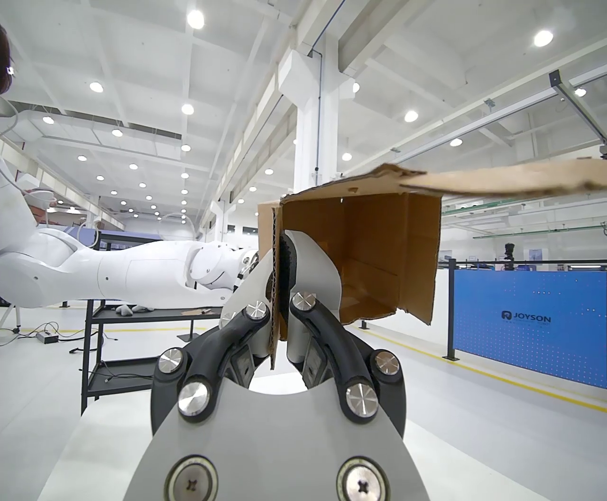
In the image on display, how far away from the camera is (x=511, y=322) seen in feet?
6.65

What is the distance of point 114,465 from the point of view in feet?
1.01

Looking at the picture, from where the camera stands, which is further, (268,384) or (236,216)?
(236,216)

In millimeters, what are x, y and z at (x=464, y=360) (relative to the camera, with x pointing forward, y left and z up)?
(2386, -2057, -1241)

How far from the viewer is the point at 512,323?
2.02m

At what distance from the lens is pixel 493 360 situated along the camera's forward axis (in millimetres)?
2361

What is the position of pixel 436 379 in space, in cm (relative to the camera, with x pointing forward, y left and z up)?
(201.5, -145.5, -120.8)

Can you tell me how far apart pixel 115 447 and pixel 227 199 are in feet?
17.90

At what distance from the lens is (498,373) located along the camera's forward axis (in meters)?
2.08

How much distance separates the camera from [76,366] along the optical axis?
1.90m

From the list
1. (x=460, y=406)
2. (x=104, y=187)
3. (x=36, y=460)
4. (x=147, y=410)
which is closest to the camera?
(x=147, y=410)

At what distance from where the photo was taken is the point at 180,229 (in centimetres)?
548.6

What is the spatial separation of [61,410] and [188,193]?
4.77 metres

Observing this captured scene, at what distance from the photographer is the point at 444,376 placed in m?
2.05

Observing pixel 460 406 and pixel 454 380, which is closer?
pixel 460 406

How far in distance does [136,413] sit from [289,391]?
30.5 cm

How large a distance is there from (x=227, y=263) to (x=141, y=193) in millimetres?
5972

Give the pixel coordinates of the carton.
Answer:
[374,247]
